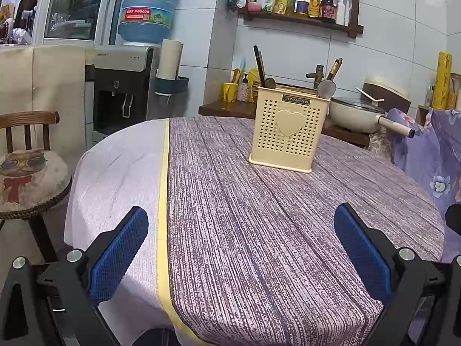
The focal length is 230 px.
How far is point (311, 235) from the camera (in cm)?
26.6
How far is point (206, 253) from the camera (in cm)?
21.6
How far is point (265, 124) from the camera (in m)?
0.445
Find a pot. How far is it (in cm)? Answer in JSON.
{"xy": [354, 116], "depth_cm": 90.4}
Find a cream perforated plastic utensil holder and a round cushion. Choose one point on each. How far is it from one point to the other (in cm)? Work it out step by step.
Cream perforated plastic utensil holder: at (289, 116), depth ≈ 43.2 cm
Round cushion: at (44, 184), depth ≈ 40.7 cm
Gap across the image ≈ 59.4 cm
Depth gap = 43.2 - 40.7 = 2.5 cm
Total distance = √(gap across the image² + depth gap²) = √(59.4² + 2.5²) = 59.5 cm
